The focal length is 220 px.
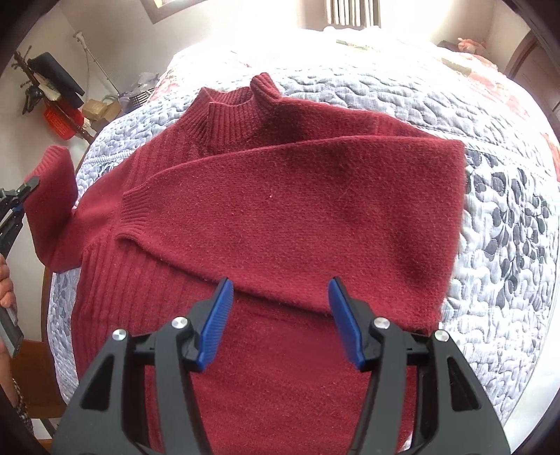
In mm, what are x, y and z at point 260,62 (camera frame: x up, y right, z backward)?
(686, -85, -682)

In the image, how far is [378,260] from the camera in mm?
163

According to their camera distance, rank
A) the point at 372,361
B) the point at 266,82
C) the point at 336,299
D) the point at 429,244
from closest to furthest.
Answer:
the point at 372,361 < the point at 336,299 < the point at 429,244 < the point at 266,82

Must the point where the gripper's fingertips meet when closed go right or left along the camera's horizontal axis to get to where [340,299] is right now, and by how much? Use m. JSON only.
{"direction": "right", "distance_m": 0.027}

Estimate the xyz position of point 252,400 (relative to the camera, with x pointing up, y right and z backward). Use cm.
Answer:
(-15.6, -2.6, -15.0)

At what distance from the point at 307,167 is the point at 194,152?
0.477ft

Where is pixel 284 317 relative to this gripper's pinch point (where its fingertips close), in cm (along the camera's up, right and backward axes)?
(-3.7, 0.2, -4.2)

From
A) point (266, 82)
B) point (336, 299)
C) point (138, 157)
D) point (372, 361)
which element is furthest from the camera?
point (138, 157)

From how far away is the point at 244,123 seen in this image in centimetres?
21.8

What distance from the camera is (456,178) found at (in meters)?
0.135

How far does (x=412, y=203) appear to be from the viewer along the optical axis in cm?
15.5

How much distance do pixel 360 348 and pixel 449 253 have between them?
131 mm

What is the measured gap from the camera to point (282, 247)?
0.618ft

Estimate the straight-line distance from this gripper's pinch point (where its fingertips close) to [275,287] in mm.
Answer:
49

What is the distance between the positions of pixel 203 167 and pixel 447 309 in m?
0.293

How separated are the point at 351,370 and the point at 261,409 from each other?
90 mm

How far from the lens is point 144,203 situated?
0.813 feet

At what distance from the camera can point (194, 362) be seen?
61mm

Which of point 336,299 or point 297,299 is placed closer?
point 336,299

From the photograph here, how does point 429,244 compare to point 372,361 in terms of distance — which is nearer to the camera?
point 372,361

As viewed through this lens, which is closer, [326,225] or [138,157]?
[326,225]

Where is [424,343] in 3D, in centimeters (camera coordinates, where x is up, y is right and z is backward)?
(-4.7, 5.9, -6.6)

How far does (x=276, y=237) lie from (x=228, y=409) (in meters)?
0.178

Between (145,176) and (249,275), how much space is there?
8.71 inches

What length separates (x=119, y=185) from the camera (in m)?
0.279

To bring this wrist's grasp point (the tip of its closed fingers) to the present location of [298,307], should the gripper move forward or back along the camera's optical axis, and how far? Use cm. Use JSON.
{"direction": "forward", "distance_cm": 4.1}

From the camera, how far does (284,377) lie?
0.154 m
